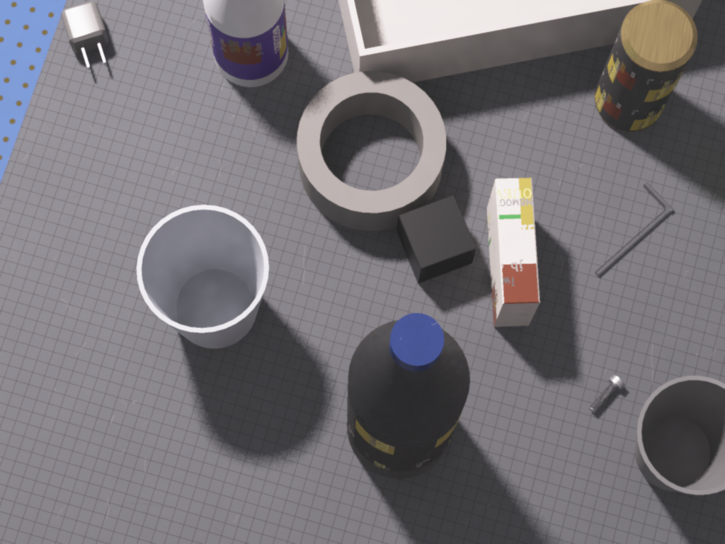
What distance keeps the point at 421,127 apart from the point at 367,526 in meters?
0.292

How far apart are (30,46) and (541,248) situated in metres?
1.088

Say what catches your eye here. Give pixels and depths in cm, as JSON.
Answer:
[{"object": "bottle", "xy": [405, 396], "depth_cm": 100.6}, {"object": "bolt", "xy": [607, 392], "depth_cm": 123.2}]

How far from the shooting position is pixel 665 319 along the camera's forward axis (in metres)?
1.255

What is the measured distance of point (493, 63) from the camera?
1.295 meters

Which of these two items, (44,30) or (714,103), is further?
(44,30)

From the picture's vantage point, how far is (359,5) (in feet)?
4.303

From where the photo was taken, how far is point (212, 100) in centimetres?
129.4

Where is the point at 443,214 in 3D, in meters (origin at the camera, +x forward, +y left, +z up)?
(1.228, -0.059, 0.042)

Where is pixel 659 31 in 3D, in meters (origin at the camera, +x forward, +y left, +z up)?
(1.168, -0.205, 0.166)

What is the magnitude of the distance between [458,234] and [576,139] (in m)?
0.136

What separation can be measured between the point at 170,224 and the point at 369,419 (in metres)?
0.217

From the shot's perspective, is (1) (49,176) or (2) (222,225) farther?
(1) (49,176)

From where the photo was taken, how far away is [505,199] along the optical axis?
1199 mm

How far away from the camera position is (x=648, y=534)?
3.986 ft

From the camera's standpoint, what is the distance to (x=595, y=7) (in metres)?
1.236

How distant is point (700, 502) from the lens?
48.08 inches

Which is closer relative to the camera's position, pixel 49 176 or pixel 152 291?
pixel 152 291
